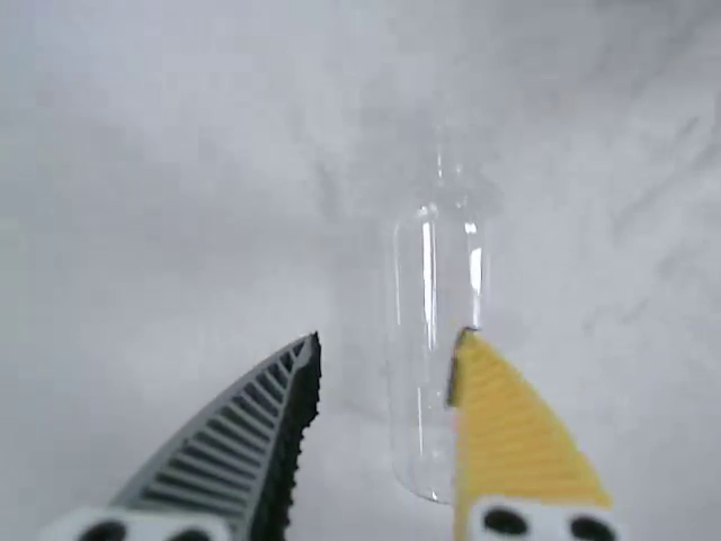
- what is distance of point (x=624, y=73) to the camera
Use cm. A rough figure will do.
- 16 centimetres
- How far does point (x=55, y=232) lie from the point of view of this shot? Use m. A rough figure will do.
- 0.19 metres
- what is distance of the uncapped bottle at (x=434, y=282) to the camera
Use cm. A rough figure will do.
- 18 centimetres
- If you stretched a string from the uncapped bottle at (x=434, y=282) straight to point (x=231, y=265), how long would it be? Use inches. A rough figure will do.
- 3 inches
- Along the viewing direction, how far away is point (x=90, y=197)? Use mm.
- 183 millimetres
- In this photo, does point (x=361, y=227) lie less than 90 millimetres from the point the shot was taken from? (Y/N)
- N
